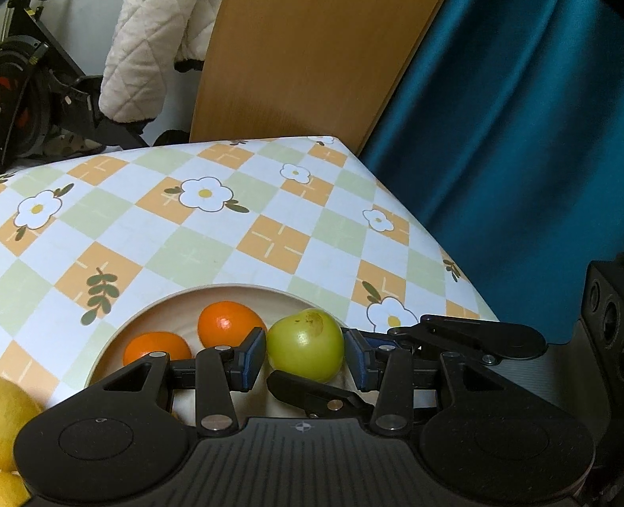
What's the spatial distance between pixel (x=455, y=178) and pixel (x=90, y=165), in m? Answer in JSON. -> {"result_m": 0.515}
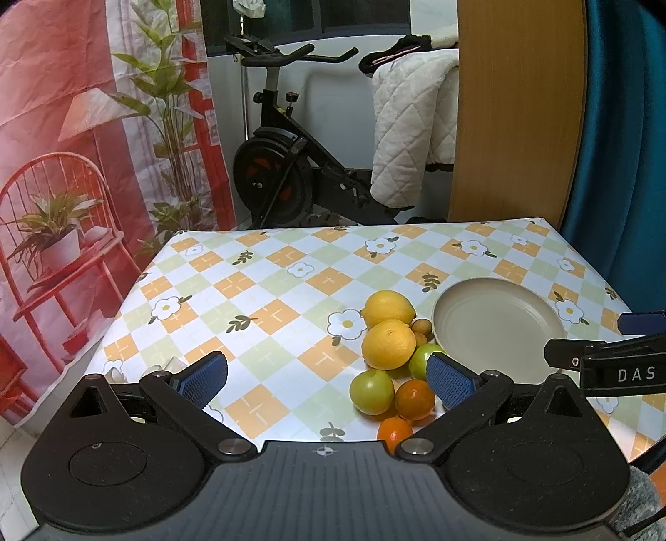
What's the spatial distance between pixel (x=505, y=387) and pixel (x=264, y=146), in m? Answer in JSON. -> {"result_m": 1.389}
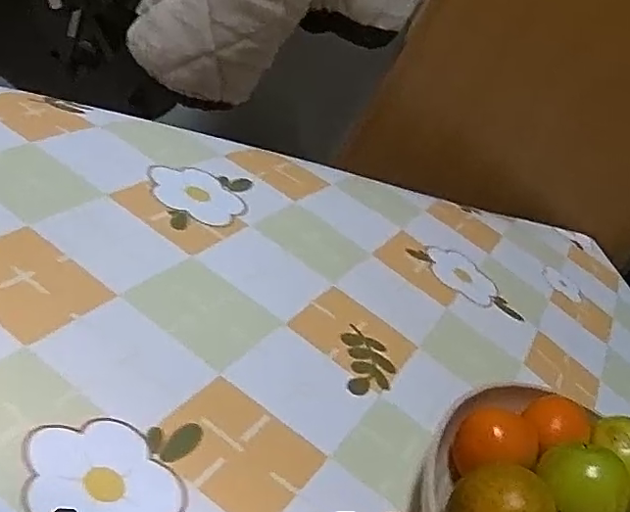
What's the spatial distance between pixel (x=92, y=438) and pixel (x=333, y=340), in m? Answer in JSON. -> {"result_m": 0.140}
